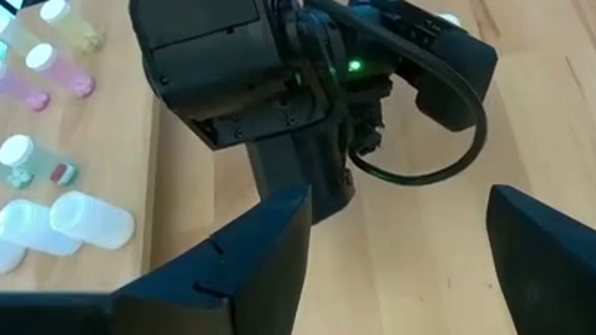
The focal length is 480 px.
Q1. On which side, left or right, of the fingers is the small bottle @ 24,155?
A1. Left, that's it.

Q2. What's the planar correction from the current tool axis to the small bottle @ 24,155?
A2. You'd move 28.8 centimeters to the left and 10.2 centimeters down.

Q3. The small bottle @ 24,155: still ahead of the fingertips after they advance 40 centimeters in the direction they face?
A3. no

